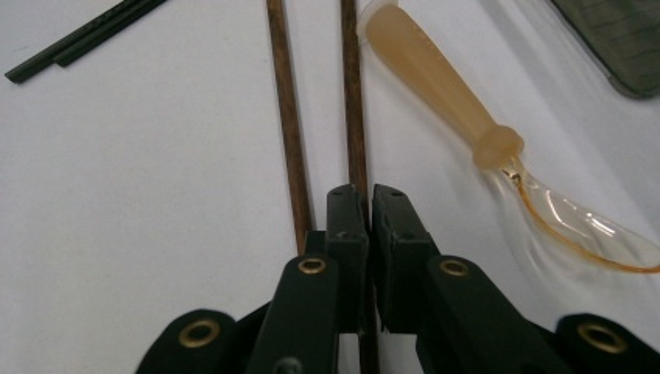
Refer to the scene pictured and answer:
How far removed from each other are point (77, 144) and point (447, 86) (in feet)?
0.462

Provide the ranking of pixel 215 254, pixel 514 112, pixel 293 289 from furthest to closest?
pixel 514 112
pixel 215 254
pixel 293 289

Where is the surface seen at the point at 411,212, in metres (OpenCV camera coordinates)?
(0.020, 0.006, 0.082)

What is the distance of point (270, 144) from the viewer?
128 millimetres

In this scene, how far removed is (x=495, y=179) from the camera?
4.77 inches

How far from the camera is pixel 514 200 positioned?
4.64 inches

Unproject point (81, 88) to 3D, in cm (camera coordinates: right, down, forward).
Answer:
(-10.3, -4.1, 14.0)

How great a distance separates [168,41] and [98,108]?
4.2 centimetres

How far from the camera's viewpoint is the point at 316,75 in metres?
0.141

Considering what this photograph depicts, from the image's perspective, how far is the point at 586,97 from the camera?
0.442 ft

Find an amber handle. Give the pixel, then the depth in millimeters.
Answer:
(444,94), 125 millimeters

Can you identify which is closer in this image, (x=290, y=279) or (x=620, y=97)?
(x=290, y=279)

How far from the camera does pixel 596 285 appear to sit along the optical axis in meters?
0.107

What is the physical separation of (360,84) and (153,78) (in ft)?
0.285

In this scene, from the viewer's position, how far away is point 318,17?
15.4 centimetres

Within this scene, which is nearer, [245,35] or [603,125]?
[603,125]

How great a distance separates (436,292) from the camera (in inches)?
2.50

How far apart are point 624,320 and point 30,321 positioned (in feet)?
0.601
